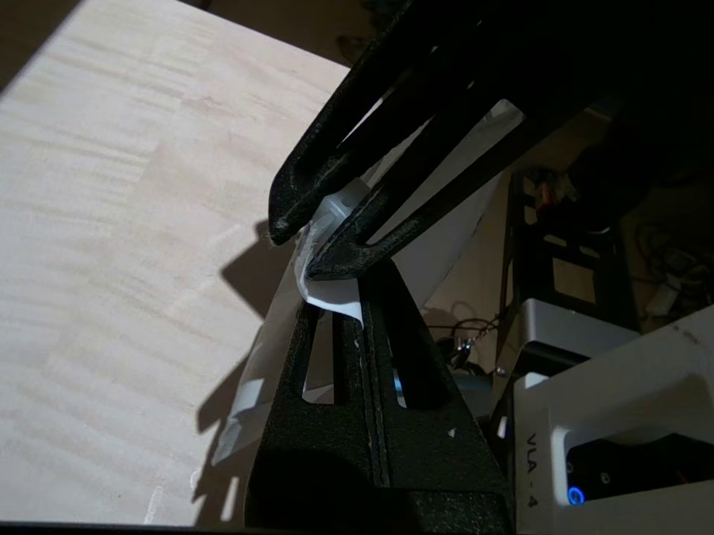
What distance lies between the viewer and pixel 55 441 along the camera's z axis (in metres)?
0.17

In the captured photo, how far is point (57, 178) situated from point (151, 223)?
0.05 m

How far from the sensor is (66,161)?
0.23 metres

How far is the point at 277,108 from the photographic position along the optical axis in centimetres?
30.3

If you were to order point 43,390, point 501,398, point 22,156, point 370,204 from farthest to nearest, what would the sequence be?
point 501,398, point 22,156, point 43,390, point 370,204

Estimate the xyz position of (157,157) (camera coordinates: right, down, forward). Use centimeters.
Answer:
(-10.6, -5.9, 25.0)

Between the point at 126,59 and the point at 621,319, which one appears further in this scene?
the point at 621,319

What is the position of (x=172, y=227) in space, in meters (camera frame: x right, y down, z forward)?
(-0.091, -0.020, 0.233)

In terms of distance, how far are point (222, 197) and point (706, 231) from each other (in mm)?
2035

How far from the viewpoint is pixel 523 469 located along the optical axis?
445mm

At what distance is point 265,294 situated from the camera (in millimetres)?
235

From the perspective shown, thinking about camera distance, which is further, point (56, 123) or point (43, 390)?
point (56, 123)

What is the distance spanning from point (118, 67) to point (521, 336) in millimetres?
436

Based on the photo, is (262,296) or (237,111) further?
(237,111)

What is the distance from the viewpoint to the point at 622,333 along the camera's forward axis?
1.810ft

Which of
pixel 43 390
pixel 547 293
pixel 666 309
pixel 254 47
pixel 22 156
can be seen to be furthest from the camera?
pixel 666 309

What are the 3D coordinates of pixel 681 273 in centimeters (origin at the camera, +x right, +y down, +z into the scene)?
(103.9, 1.9, 165.5)

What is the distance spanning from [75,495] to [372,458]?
5.81 inches

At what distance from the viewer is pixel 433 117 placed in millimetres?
93

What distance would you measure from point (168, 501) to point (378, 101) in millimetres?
164

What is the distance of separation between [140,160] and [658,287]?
170.2cm

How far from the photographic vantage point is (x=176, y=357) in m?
0.20

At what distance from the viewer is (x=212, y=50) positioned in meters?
0.31
